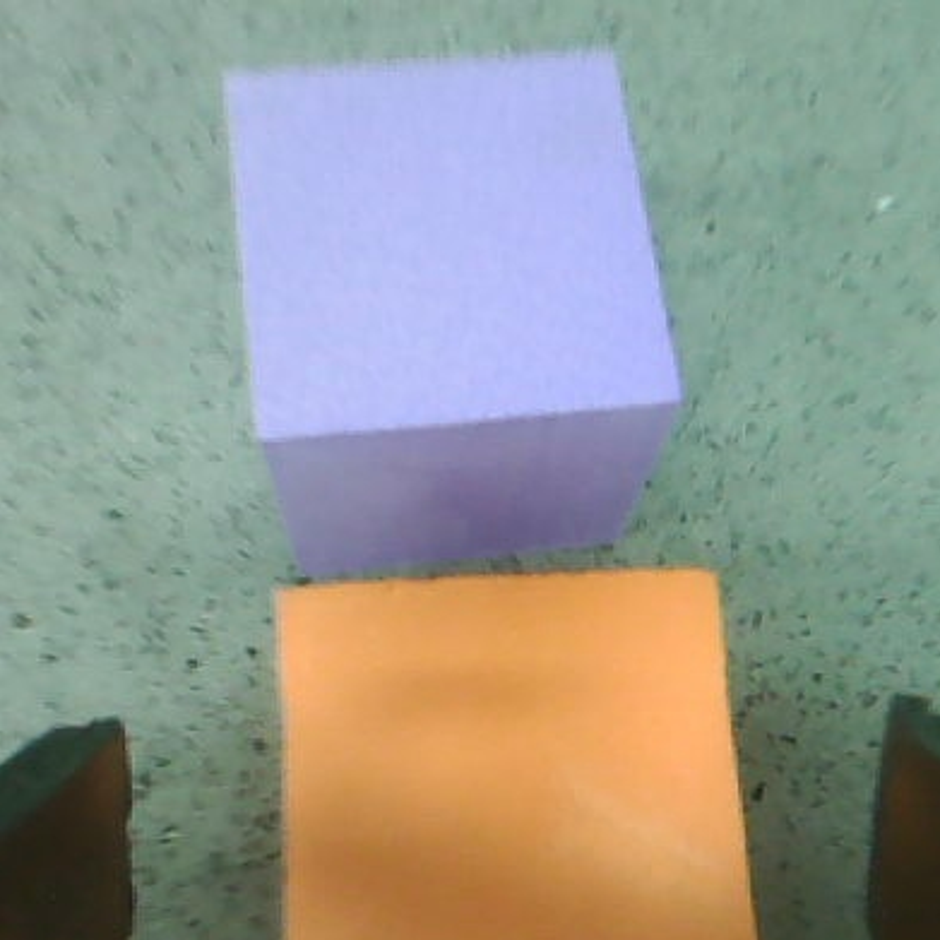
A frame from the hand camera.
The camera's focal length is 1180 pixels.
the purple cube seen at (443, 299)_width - 6.0 centimetres
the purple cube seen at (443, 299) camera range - 17.0 centimetres
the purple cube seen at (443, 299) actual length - 8.5 centimetres
